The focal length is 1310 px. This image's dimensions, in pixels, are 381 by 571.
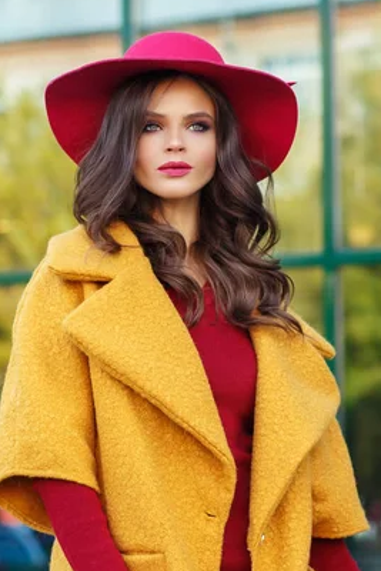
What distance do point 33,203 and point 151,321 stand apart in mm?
3413

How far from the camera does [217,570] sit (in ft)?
7.89

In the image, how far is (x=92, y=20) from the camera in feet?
18.8

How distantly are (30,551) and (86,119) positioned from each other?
322cm

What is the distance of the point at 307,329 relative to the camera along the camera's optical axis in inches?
113

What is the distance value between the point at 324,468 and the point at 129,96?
0.88 metres

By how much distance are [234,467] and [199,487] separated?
3.0 inches

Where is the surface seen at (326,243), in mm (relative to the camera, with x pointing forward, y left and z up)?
(5216, -540, 167)

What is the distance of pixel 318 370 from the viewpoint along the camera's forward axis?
2793mm

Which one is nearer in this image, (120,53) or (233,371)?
(233,371)

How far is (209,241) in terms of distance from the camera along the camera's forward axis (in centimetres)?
276

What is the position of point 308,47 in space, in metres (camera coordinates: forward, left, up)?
(5.37, -0.48, 0.97)

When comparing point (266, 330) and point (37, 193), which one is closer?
point (266, 330)

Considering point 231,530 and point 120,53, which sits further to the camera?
point 120,53

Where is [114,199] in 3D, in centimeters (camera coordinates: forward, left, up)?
(256, 15, 17)

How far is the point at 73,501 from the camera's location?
230cm

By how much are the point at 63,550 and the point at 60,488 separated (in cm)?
11

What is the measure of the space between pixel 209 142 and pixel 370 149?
2813mm

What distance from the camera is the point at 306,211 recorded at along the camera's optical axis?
5.33m

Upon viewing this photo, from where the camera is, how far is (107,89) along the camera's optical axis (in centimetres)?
271

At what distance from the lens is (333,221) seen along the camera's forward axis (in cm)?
525
